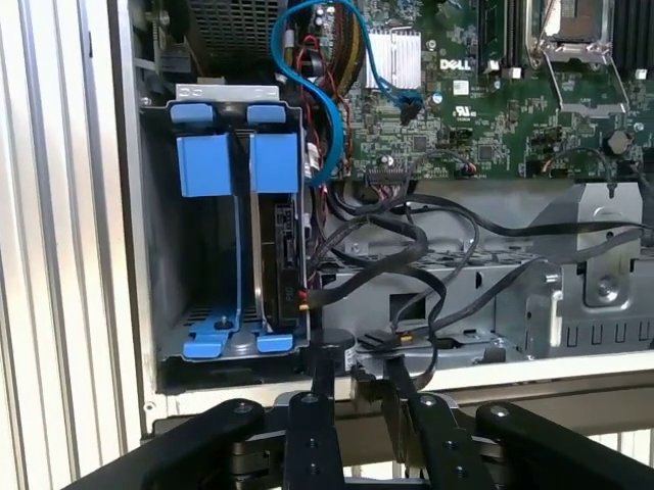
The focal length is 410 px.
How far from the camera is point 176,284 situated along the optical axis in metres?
0.229

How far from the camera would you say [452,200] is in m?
0.352

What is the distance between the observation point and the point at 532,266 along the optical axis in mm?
226

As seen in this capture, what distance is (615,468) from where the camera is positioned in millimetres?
83

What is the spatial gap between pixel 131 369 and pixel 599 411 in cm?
31.9

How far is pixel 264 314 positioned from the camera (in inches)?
7.55

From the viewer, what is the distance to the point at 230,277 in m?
0.319

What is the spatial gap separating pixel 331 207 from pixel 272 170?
0.147m

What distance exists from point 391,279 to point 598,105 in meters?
0.231

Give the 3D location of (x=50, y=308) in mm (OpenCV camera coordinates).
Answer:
(-214, 45, 311)

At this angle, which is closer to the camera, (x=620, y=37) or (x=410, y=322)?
(x=410, y=322)

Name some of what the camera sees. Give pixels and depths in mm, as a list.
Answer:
- disk (285,239): 189 mm

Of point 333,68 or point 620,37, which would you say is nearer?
point 333,68

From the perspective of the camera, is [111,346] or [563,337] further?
[111,346]

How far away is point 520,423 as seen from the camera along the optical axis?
0.338ft

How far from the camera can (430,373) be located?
18.8cm

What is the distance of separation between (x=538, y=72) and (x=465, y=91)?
0.069 m

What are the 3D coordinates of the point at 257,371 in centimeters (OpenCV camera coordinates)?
(-3.2, 5.5, 18.6)
